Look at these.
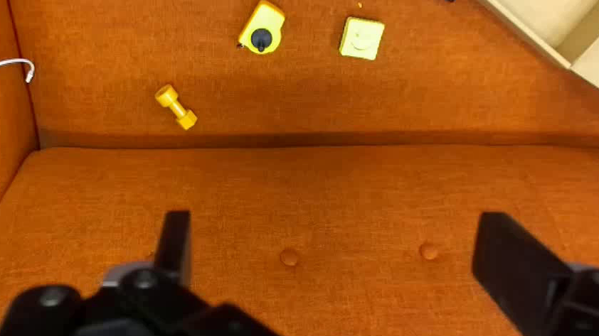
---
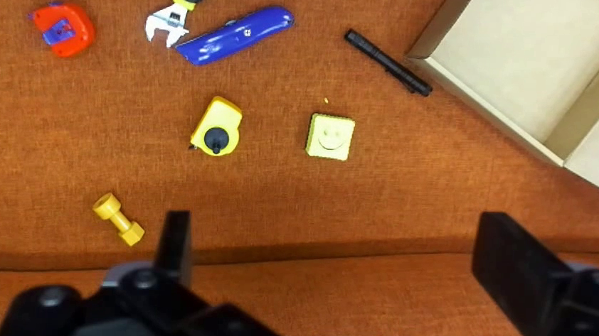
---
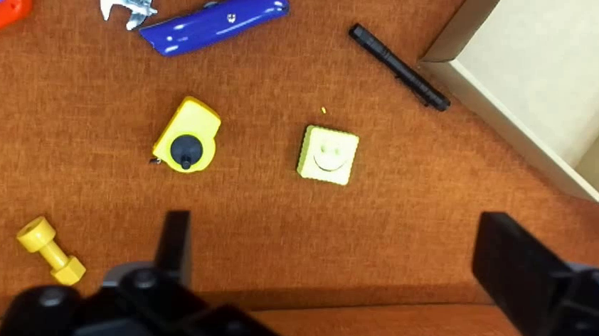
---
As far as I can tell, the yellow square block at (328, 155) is 51.9 cm from the camera.
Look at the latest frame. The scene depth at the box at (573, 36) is 58.8 cm.
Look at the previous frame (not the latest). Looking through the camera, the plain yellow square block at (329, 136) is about 65.0 cm away.
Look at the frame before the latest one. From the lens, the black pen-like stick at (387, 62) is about 64.5 cm away.
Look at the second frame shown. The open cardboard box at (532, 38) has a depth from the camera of 68.7 cm.
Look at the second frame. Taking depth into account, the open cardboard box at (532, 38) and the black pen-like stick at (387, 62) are 19.0 cm apart.
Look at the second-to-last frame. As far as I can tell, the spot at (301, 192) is 68.1 cm from the camera.
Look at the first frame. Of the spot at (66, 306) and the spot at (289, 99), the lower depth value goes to the spot at (66, 306).
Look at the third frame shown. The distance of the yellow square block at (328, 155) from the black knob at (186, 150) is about 14.1 cm.
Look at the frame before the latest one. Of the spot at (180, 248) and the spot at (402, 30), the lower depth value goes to the spot at (180, 248).
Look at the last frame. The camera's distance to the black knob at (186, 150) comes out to 46.3 cm.
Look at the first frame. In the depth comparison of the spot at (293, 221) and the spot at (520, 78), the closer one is the spot at (293, 221).
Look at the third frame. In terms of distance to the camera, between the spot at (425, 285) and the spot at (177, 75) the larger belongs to the spot at (425, 285).
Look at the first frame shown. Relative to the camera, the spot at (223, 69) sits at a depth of 75.3 cm.
